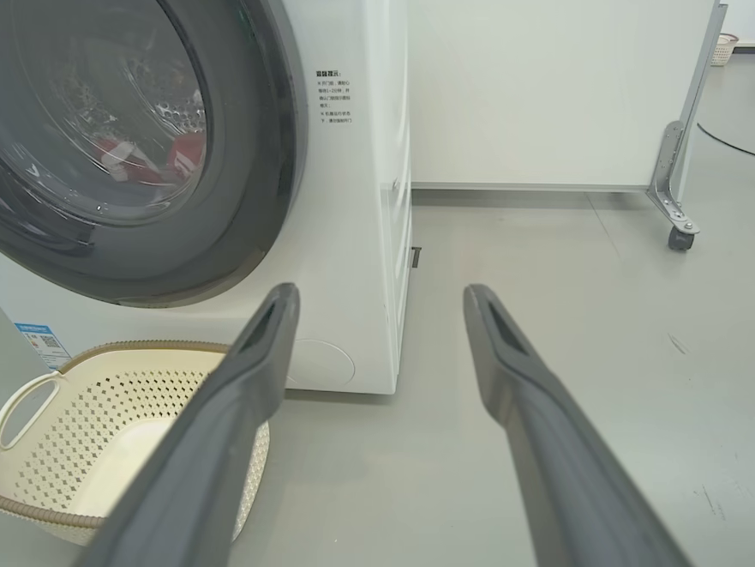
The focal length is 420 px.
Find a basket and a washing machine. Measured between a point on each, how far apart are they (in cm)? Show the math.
Basket: pixel (53, 475), depth ≈ 50.3 cm
Washing machine: pixel (137, 100), depth ≈ 48.8 cm
Gap across the image ≈ 46.3 cm
Depth gap = 50.3 - 48.8 = 1.5 cm
Distance = √(gap across the image² + depth gap²) = √(46.3² + 1.5²) = 46.3 cm
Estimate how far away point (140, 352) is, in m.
0.58
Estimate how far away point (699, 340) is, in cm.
70.4
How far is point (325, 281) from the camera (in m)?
0.50
